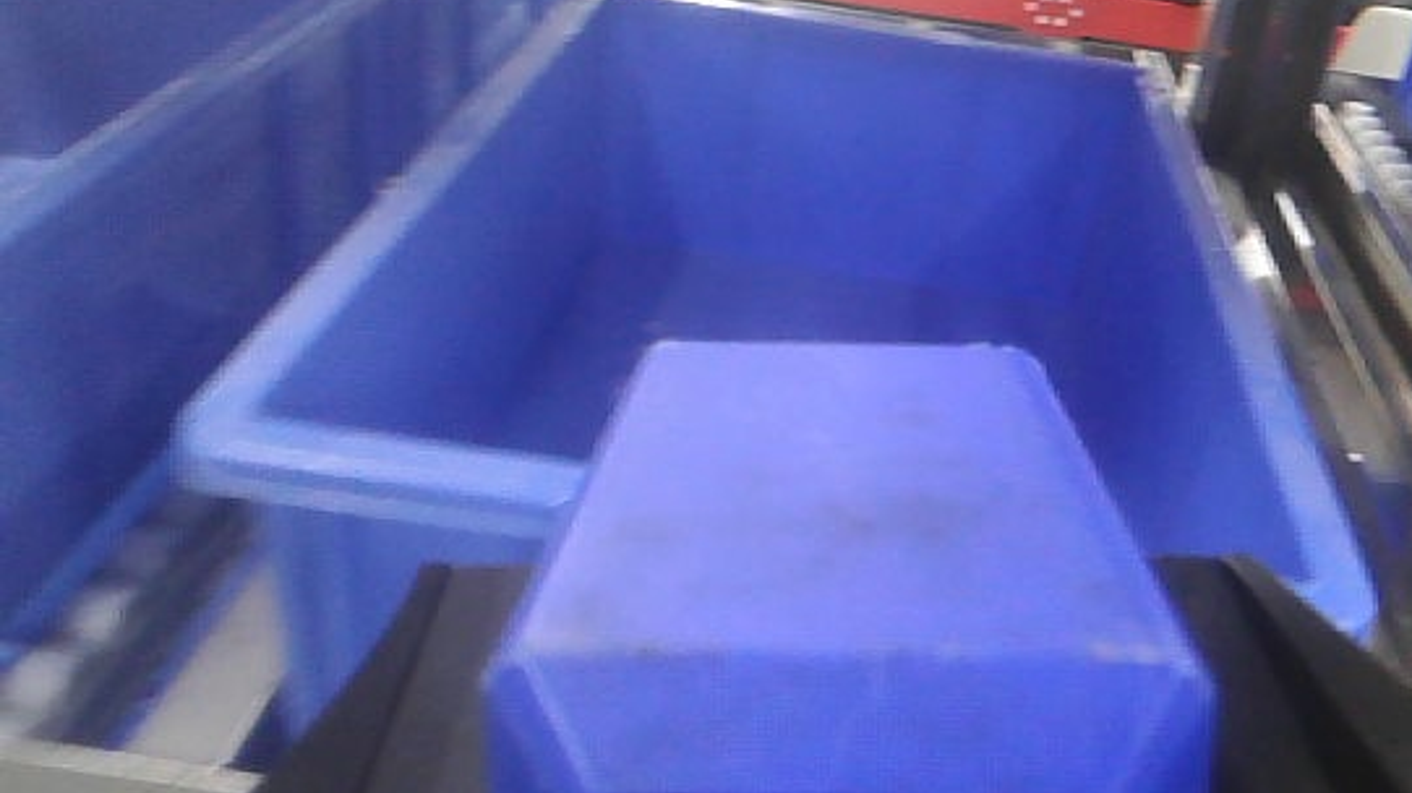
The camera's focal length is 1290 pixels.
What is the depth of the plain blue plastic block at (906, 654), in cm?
7.1
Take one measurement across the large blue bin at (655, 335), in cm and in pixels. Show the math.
Real size: about 38.8 cm
Endpoints: (222, 372), (1245, 286)
Size in the image = sqrt((1245 - 222)^2 + (372 - 286)^2) = 1027 px
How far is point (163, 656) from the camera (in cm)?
51.4
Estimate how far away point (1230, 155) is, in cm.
109.6
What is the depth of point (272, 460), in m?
0.371
